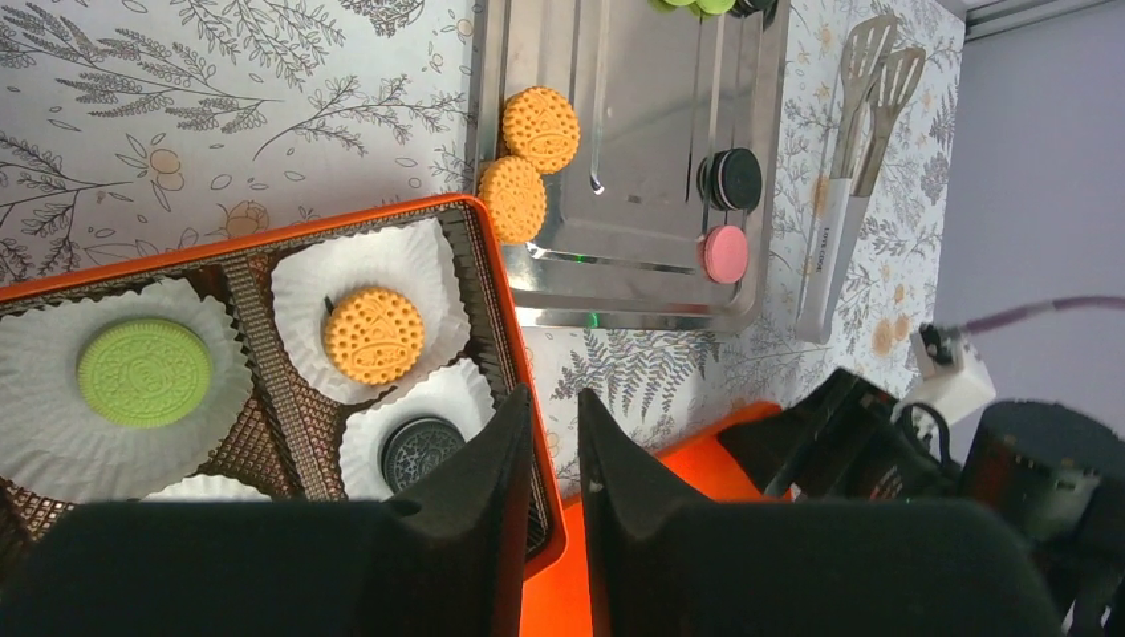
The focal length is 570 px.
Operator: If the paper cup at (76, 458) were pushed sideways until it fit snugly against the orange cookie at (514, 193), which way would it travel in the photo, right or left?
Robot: right
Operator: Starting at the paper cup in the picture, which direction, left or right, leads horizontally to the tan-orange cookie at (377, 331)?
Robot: right
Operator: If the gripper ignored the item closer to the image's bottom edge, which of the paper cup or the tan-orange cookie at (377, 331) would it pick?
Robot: the tan-orange cookie
